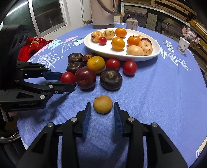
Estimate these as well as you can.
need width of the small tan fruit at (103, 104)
3.0 cm.
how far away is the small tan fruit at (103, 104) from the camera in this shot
11.0 cm.
